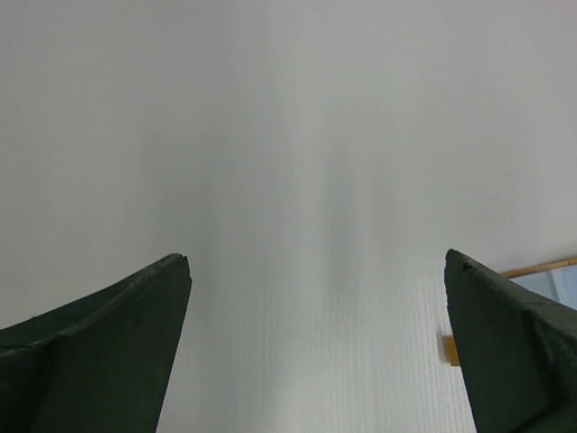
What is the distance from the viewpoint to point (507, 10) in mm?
393

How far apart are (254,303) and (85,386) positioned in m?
0.253

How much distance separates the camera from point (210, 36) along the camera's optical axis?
0.373 meters

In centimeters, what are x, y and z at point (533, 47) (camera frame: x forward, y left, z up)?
(38.8, -22.8, 15.7)

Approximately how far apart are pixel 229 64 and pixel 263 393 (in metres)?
0.265

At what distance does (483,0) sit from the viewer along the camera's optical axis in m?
0.394

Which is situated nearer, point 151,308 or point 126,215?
point 151,308

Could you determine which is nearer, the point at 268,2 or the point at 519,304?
the point at 519,304

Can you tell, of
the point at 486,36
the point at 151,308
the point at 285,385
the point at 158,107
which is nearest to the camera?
the point at 151,308

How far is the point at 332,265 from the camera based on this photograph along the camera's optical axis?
34.5cm

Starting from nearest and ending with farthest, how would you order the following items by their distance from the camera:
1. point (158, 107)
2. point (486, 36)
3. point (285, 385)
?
point (285, 385) → point (158, 107) → point (486, 36)

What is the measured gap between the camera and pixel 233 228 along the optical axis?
1.134 feet

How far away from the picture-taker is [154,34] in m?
0.370

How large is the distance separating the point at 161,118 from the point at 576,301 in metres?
0.368

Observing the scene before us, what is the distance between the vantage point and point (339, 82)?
37.2cm

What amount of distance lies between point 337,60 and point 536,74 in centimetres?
18.5

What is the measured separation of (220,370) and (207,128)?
189 mm

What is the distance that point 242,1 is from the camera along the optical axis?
380 mm

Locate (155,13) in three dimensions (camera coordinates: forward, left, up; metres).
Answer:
(0.374, 0.113, 0.173)

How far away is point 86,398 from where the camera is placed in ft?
0.285

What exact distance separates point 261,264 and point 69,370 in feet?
0.858

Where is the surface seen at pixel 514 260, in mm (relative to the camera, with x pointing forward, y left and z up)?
(353, -188, -36)

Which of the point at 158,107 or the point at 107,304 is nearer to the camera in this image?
the point at 107,304
